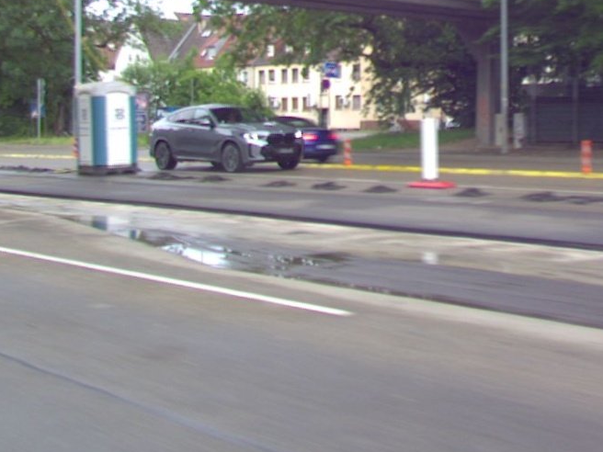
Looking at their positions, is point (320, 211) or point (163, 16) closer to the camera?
point (320, 211)

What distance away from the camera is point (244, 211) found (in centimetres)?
1431

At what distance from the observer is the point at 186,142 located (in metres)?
24.3

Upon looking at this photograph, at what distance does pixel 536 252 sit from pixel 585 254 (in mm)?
509

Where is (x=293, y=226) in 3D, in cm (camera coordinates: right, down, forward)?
(-7, -1, 1276)

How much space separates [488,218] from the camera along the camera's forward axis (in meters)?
11.9

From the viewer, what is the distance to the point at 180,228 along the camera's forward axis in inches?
508

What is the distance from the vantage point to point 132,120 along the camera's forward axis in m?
24.1

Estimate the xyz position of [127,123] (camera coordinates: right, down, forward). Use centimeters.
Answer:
(-433, -256, 2403)

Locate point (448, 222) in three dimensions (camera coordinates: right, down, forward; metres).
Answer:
(1.92, -0.04, 11.88)

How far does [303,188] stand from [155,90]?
202 ft

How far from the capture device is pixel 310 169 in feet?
80.5

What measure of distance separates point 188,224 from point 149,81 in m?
64.7

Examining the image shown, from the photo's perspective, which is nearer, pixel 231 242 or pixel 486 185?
pixel 231 242

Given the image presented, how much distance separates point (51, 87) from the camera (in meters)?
60.0

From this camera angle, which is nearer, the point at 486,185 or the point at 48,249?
the point at 48,249

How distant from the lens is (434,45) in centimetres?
5095

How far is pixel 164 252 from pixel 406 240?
281 centimetres

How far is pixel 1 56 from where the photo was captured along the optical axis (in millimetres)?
64043

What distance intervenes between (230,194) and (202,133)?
721 cm

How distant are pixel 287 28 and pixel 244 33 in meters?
6.78

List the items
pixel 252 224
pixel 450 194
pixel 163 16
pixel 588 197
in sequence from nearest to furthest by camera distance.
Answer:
1. pixel 252 224
2. pixel 588 197
3. pixel 450 194
4. pixel 163 16

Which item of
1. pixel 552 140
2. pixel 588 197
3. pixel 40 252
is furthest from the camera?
pixel 552 140
